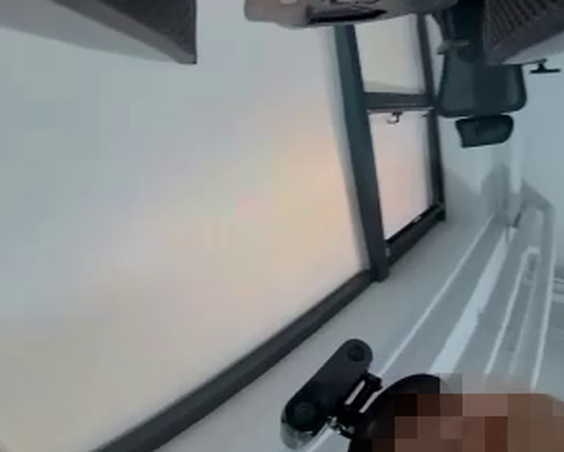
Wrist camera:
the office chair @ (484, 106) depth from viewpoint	119.6 centimetres
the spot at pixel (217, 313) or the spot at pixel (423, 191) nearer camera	the spot at pixel (217, 313)
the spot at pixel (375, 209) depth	138.8 centimetres
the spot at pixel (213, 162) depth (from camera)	91.7 centimetres
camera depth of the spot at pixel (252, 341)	109.5 centimetres
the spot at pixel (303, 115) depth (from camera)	112.6 centimetres
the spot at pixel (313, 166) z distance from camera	119.7 centimetres
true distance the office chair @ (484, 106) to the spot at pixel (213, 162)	139.9 centimetres
